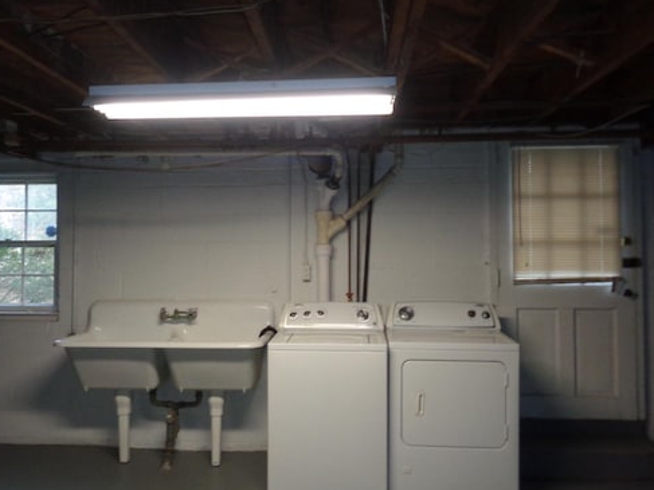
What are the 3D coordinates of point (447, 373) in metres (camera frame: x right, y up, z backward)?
(0.64, -0.68, -2.51)

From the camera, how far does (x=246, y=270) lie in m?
3.21

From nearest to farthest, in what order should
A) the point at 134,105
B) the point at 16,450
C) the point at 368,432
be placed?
the point at 134,105, the point at 368,432, the point at 16,450

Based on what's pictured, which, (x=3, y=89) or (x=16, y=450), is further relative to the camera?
(x=16, y=450)

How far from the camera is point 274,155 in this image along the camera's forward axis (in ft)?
10.2

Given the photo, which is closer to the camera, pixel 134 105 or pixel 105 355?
pixel 134 105

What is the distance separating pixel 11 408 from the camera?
319 cm

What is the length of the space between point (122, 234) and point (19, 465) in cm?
159

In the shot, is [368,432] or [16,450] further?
[16,450]

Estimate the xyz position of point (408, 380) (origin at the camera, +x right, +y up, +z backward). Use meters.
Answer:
(0.43, -0.72, -2.52)

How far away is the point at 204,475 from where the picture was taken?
2.81m

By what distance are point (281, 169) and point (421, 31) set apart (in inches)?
57.5

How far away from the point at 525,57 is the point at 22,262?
3.50m

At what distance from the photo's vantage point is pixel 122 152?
293 cm

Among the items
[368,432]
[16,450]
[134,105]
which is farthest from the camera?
[16,450]

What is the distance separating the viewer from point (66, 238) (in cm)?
322

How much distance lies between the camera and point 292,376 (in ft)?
8.21

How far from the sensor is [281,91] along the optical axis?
5.67 feet

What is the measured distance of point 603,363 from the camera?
3134 mm

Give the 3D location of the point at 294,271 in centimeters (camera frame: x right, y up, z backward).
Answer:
(-23, -18, -320)

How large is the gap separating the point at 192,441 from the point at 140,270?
1220mm

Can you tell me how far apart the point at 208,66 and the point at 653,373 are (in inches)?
131

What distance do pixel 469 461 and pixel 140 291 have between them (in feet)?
7.58
